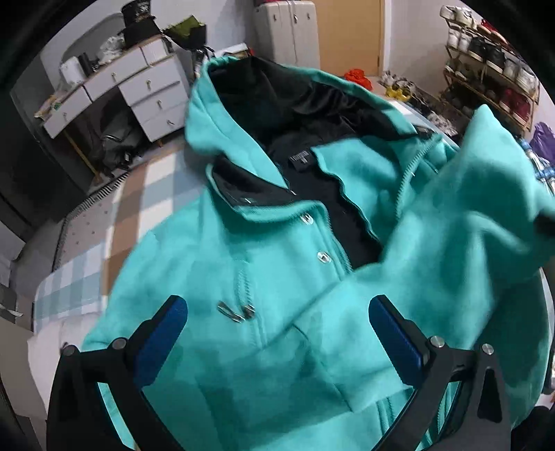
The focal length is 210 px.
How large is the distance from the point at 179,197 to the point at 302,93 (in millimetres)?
236

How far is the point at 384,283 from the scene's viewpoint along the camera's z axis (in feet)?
0.534

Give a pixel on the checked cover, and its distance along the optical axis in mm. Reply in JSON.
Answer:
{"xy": [139, 194], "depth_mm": 291}

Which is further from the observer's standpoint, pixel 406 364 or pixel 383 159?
pixel 383 159

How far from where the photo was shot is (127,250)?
0.791ft

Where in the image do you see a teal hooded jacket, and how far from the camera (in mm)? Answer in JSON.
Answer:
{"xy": [278, 250], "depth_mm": 188}

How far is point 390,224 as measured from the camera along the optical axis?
0.203 metres

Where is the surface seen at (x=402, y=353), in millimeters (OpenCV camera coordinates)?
(51, 48, 67)

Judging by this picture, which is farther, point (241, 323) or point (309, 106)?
point (309, 106)

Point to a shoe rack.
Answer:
(486, 59)

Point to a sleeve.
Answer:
(479, 215)

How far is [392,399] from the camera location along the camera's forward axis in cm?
11.3

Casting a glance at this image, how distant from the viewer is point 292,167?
0.245m

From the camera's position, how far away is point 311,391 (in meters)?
0.128

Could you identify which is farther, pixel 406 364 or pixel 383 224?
pixel 383 224

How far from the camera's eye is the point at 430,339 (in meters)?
0.060

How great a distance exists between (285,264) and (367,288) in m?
0.073

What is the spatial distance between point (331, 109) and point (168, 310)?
0.328 meters

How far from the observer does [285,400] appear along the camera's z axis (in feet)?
0.414

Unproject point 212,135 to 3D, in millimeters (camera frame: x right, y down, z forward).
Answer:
(-80, -123, 234)

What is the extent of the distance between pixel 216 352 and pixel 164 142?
1345 millimetres
